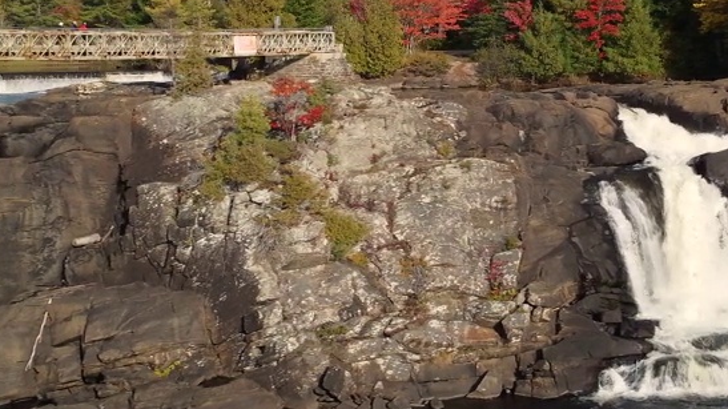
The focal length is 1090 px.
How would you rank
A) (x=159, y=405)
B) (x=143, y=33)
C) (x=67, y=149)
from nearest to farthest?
(x=159, y=405)
(x=67, y=149)
(x=143, y=33)

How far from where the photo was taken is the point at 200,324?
1351 inches

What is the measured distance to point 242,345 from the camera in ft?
112

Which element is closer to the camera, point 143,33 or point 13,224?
point 13,224

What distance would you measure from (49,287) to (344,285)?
971 cm

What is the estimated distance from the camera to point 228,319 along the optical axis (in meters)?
34.8

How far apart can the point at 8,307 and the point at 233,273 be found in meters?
7.09

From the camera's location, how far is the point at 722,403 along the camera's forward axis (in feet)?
102

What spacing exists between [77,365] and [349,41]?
2445cm

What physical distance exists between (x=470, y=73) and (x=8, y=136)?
24.4 m

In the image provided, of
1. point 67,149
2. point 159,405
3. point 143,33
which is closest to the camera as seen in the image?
point 159,405

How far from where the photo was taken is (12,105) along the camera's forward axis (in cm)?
4336

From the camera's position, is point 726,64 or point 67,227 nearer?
point 67,227

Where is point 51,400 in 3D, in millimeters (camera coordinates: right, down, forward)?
(-9436, 5879, 33439)

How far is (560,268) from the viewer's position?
3630cm

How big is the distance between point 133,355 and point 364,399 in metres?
7.23

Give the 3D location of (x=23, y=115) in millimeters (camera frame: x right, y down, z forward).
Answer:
(-13009, -3430, 41679)

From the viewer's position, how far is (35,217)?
36.7 meters

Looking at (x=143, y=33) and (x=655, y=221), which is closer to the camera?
(x=655, y=221)

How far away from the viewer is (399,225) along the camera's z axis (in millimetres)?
36679

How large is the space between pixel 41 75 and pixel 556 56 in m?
27.0

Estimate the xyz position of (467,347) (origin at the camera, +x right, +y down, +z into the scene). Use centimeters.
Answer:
(325, 442, 3410)

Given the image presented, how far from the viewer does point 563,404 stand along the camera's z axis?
105ft
